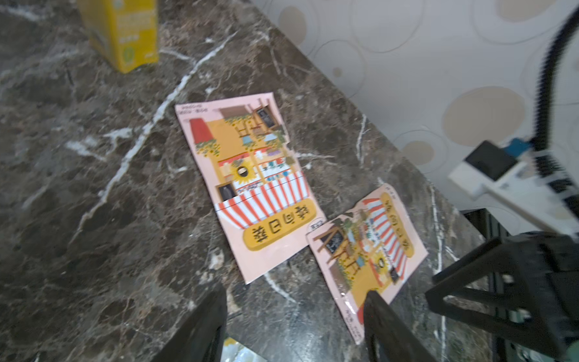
- Could you estimate how far the spot at (155, 322) is from the camera? A rough figure will do.
- 16 centimetres
- In three-dimensional space, how far apart are the spot at (485, 342) and the dark marble tabletop at pixel (84, 186)? A rough figure will do.
- 51 centimetres
- How much more remote from the camera is the spot at (215, 89) than the dark marble tabletop at pixel (84, 186)? A rough figure will do.
- 8 centimetres
- Compute the depth of the spot at (36, 218) in camera coordinates. A rough figure will do.
- 15 centimetres
- depth of the spot at (196, 16)
A rough figure will do.
- 27 centimetres
